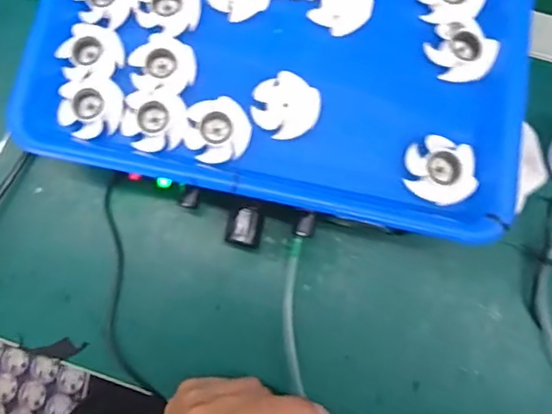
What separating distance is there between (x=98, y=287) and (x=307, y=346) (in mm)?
166

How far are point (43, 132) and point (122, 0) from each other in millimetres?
111

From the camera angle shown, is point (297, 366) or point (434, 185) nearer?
point (434, 185)

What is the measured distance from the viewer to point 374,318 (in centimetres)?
44.3

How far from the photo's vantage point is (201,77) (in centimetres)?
37.3

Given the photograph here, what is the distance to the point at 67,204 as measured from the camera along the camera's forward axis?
0.43 metres

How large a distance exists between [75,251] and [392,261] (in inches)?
9.86

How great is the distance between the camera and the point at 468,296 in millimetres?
447

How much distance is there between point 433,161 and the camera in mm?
376

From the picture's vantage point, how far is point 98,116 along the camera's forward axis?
0.36 m

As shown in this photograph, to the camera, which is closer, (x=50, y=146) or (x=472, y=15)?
(x=50, y=146)

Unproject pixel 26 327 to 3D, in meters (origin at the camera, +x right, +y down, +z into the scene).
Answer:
(-0.193, 0.092, 0.416)

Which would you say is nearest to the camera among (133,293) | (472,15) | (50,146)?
(50,146)

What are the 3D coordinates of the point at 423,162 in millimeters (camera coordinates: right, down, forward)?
(96, -31, 370)

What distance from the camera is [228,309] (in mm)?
434

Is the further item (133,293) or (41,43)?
(133,293)

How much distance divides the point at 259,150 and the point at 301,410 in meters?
0.17

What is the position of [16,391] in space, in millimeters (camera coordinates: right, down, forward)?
(-496, 349, 1038)

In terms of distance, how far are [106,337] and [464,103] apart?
0.31 m

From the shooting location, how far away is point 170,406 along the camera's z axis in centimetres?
41.1

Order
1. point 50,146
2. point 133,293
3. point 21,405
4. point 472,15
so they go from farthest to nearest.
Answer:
point 21,405 → point 133,293 → point 472,15 → point 50,146

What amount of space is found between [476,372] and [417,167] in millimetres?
174

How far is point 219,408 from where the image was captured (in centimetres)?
36.3
